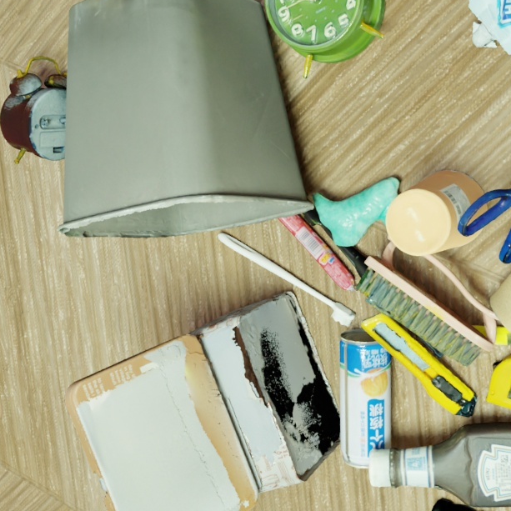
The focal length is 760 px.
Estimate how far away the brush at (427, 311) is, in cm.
73.9
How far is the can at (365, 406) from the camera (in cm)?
79.5
